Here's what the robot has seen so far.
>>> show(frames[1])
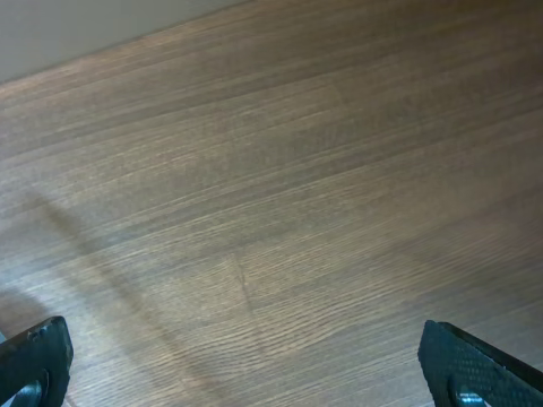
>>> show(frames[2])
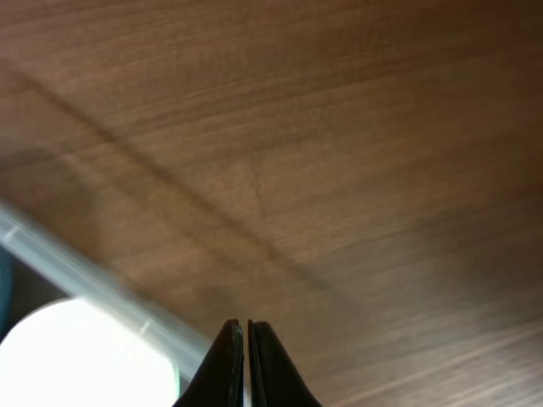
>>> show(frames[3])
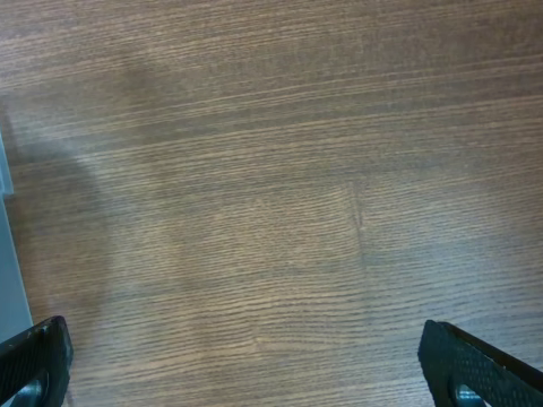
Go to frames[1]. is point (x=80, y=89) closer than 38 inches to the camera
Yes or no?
Yes
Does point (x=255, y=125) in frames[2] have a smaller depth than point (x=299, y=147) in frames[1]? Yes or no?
Yes
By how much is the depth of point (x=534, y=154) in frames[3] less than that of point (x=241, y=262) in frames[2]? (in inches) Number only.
2.5
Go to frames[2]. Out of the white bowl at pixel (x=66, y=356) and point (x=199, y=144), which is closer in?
white bowl at pixel (x=66, y=356)
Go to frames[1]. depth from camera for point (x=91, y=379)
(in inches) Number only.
12.1
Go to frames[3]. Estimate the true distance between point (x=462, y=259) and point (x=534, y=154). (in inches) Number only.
3.4
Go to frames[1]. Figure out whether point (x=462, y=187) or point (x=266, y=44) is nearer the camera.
point (x=462, y=187)
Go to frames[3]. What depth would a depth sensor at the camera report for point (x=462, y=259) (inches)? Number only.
9.5
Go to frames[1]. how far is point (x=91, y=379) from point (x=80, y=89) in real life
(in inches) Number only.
12.1
